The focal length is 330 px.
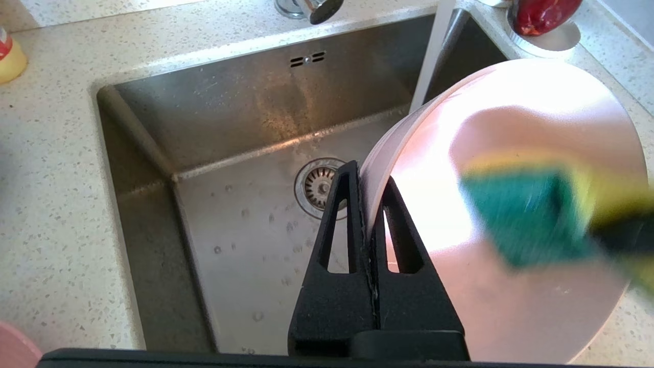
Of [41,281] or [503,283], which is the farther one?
[41,281]

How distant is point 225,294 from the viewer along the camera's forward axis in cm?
47.9

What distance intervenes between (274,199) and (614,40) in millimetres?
552

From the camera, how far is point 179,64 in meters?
0.383

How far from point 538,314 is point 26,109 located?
0.464 metres

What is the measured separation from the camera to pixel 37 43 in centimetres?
37.4

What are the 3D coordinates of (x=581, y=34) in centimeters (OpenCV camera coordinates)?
(37.4, -22.7, 48.4)

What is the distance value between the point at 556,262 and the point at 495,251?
2.9 cm

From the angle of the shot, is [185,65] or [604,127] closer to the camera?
[604,127]

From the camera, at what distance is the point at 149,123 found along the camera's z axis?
43.1cm

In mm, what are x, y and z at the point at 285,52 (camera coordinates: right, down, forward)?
(-52, -173, 424)

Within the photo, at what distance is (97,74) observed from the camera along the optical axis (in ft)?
1.187

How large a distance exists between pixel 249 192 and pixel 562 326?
46.0 centimetres

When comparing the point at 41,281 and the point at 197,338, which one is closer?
the point at 41,281

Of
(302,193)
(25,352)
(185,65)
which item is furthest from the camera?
(302,193)

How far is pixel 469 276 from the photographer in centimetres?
18.1

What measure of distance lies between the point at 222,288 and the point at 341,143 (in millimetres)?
310

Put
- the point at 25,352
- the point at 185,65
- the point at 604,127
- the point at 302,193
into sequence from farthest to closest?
the point at 302,193, the point at 185,65, the point at 25,352, the point at 604,127

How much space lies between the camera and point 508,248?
0.177 metres

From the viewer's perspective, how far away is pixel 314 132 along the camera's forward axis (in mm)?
596

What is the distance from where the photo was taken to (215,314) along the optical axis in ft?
1.533

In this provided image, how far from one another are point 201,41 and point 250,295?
1.127 feet

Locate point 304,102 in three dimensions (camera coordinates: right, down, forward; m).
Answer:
(-0.035, -0.134, 0.519)
